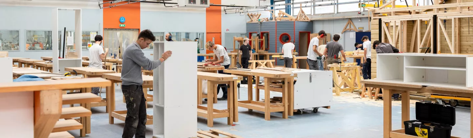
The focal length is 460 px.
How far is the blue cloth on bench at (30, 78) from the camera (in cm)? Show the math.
Endpoints: (12, 80), (44, 79)
Physical size: about 28.0 cm
Apparent size = sqrt((44 - 12)^2 + (80 - 79)^2) = 32 px
Depth = focal length * physical size / apparent size = 460 * 28.0 / 32 = 402.5 cm
